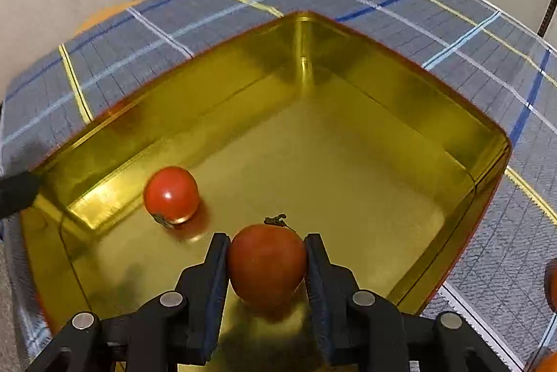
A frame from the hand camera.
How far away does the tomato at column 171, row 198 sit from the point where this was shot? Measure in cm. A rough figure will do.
15 cm

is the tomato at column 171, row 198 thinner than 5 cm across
Yes

